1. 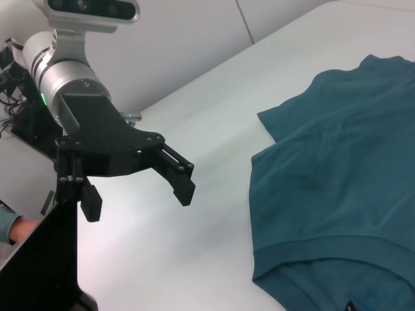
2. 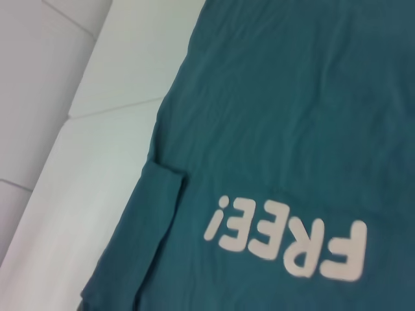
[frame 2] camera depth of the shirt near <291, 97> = 0.416 metres.
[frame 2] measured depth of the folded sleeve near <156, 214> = 0.485 metres.
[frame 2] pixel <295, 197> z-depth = 0.360 metres.
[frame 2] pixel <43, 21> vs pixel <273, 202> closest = Pixel <273, 202>.
